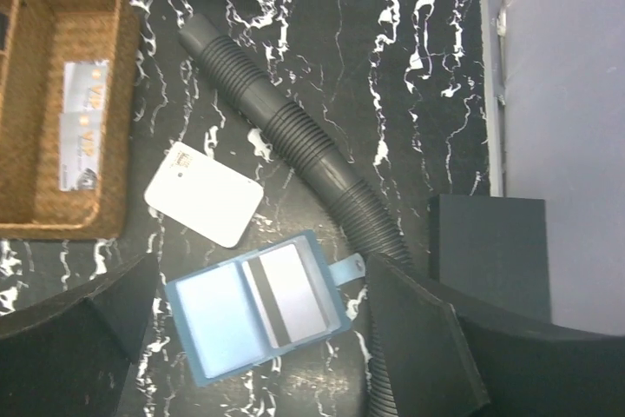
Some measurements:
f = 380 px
**Question:** Judging by the photo, is the pale card located at [292, 294] left of the gripper fingertips or right of them?
**Answer:** Right.

**Question:** In which horizontal direction in the image must the tray held greyish cards located at [82, 122] be moved to line up with the gripper?
**Answer:** Right.

**Question:** Picture the gripper moving 4.6 centimetres forward the way it points: would its fingertips end up past the pale card located at [292, 294]? Yes or no?
**Answer:** No.

**Question:** Tell me whether the pale card located at [292, 294] needs to go down or up in the image to reach the tray held greyish cards located at [82, 122].
**Answer:** Up.

